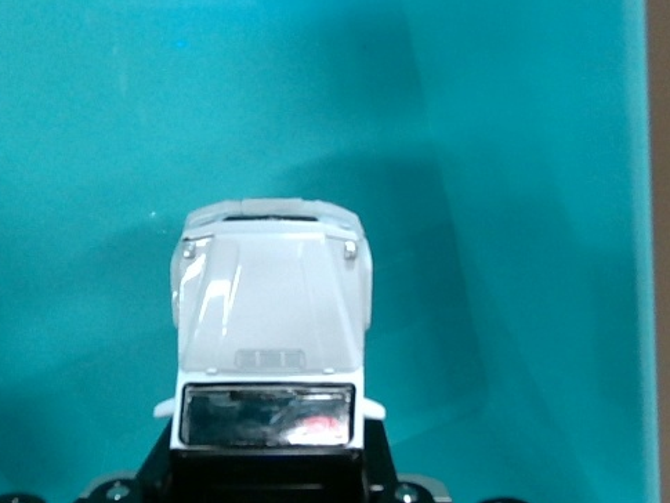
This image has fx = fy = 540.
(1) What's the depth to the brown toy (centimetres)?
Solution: I can't tell, because I don't see any brown toy.
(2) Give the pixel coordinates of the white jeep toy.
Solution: x=271, y=314
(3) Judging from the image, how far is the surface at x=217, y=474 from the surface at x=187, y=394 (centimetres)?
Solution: About 2.0 cm.
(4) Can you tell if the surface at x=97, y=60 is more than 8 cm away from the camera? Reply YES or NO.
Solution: YES.
